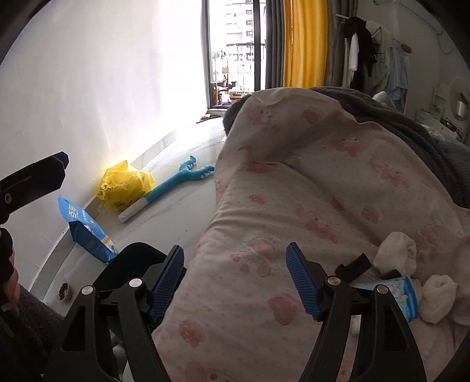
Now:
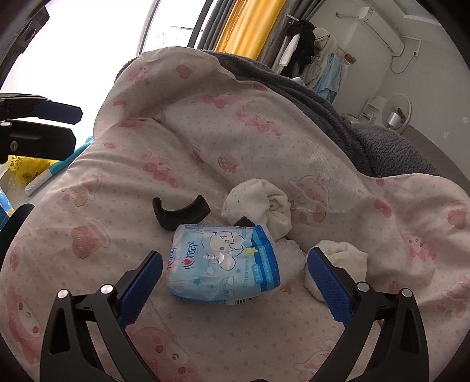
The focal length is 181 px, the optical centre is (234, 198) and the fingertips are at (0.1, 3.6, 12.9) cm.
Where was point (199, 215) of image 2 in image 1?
[363, 269]
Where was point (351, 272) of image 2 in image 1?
[447, 300]
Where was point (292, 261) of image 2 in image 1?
[418, 297]
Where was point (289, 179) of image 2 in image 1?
[416, 229]
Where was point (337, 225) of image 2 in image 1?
[442, 262]
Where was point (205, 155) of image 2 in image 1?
[349, 206]
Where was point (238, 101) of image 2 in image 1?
[367, 148]
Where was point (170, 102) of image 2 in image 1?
[298, 147]
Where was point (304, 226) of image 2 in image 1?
[422, 265]
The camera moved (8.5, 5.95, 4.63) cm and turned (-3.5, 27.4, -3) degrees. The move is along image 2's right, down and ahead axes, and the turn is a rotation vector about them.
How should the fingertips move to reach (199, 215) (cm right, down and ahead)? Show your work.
In image 1: (363, 269)
Lens distortion: too large to triangulate
Depth by eye ≈ 15.8 cm
Right of the camera = (x - centre x) × depth / focal length = (199 - 234) × 15.8 / 181 = -3.1 cm
Down from the camera = (y - centre y) × depth / focal length = (215 - 198) × 15.8 / 181 = 1.5 cm
Offset = (right, down, depth) - fingertips = (-3.1, 1.5, 15.8) - (0.1, 3.6, 12.9) = (-3.2, -2.1, 2.9) cm
Is that point where the fingertips would close? no
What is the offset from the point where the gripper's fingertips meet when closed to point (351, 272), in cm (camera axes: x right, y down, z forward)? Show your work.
In image 1: (447, 300)
Lens distortion: too large to triangulate
Depth by eye ≈ 13.5 cm
Right of the camera ≈ 11.1 cm
Down from the camera ≈ 7.0 cm
Offset = (right, down, depth) - fingertips = (11.1, 7.0, 13.5) - (0.1, 3.6, 12.9) = (11.0, 3.4, 0.6) cm
Is that point where the fingertips would close? no
